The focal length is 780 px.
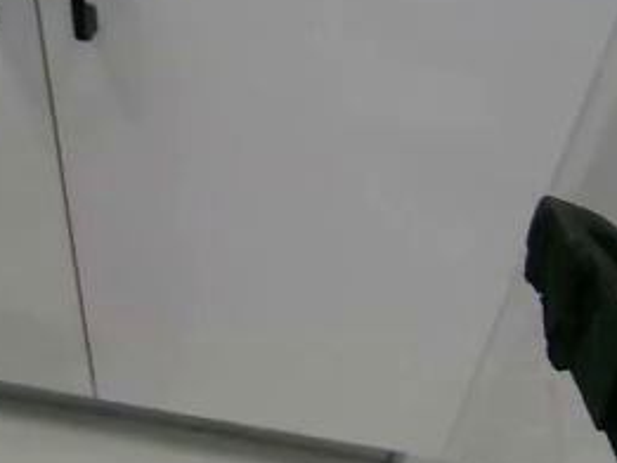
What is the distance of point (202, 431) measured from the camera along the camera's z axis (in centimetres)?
94.2

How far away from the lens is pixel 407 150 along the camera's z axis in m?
0.591

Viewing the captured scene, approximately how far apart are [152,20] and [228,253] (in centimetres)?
22.9

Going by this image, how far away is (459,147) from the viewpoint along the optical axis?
585 millimetres

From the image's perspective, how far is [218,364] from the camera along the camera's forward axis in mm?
790

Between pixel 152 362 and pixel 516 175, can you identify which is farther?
pixel 152 362

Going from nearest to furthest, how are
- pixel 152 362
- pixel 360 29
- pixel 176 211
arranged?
1. pixel 360 29
2. pixel 176 211
3. pixel 152 362

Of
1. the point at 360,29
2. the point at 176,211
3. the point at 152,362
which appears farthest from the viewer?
the point at 152,362

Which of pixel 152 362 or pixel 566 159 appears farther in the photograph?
pixel 152 362

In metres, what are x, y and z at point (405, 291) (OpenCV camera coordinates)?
(0.080, 0.053, 0.692)

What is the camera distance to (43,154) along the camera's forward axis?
2.048 feet

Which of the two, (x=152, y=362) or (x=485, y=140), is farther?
(x=152, y=362)

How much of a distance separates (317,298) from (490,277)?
149 millimetres

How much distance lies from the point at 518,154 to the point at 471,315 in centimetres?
17.2

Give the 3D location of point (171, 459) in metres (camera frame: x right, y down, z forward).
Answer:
(-0.169, 0.278, 0.915)

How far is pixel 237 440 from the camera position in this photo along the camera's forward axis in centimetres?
94.0

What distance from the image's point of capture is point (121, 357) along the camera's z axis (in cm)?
80.3

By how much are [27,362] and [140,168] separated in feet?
1.110

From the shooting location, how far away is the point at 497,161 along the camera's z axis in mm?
591

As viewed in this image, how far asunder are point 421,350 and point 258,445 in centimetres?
30.0

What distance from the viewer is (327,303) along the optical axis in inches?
28.00

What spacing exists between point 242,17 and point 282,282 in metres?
0.259

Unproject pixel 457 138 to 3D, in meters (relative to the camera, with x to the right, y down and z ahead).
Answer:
(0.104, -0.067, 0.581)
